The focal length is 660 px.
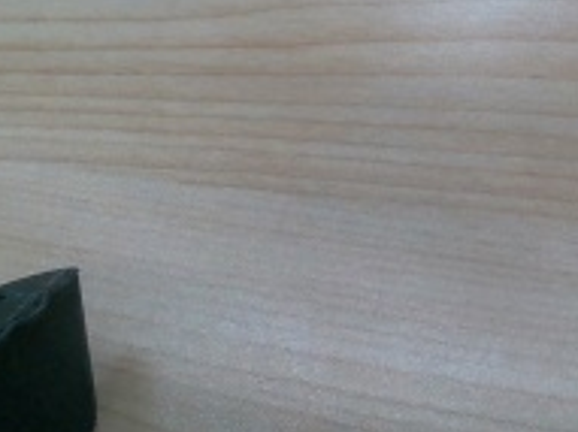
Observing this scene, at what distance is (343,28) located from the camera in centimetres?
13.4

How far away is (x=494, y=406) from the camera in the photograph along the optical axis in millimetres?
94

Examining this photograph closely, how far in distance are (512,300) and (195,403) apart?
0.171 ft

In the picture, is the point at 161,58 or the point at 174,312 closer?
the point at 174,312

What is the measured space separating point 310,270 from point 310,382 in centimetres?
1.9

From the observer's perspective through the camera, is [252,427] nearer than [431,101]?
Yes

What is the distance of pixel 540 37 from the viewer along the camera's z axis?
0.129 metres

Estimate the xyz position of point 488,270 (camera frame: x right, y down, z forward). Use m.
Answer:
(0.033, 0.009, 0.105)

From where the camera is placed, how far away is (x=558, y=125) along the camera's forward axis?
0.118 m

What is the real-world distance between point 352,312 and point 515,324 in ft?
0.085

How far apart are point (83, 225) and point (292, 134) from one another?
0.040 metres

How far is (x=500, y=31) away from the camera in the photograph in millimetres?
131

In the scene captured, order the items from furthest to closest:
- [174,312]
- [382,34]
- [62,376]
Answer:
[382,34] → [174,312] → [62,376]

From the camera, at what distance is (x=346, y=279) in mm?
107

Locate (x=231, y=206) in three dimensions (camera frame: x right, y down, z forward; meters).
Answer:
(-0.010, -0.001, 0.116)

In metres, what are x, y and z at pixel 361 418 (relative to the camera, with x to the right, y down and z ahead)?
(0.011, 0.030, 0.095)

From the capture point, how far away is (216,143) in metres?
0.123

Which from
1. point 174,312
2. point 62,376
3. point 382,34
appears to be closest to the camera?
point 62,376

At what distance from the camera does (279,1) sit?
14.0 cm

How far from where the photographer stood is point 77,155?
12.5 centimetres
